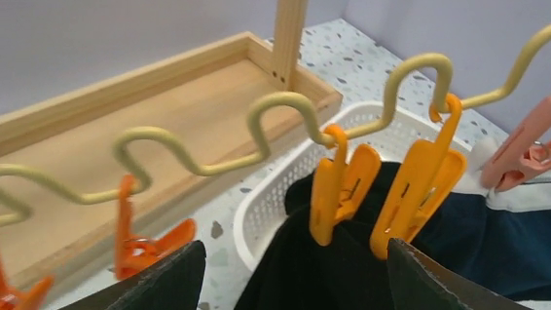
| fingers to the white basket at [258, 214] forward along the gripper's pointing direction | 18.8 centimetres |
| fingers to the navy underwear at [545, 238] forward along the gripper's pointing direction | 4.5 centimetres |
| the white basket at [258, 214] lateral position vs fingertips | Left by 6.0 centimetres |
